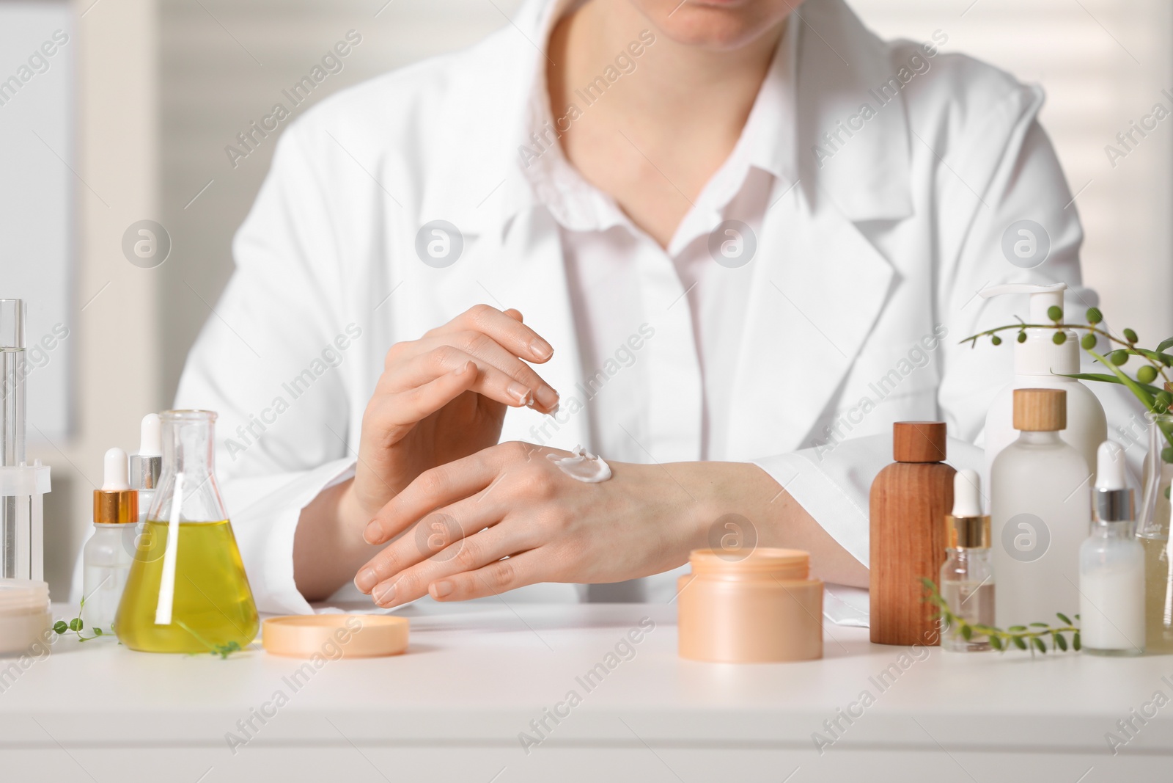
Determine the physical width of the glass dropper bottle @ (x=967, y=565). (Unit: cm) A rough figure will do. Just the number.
2

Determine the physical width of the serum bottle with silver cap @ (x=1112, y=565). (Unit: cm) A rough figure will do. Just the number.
3

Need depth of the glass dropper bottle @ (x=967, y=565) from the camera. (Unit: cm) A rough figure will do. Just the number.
73

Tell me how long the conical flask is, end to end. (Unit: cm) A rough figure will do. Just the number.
11

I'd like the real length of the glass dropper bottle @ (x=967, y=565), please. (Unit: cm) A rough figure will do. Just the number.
8

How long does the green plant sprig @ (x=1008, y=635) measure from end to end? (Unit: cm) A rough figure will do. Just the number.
7

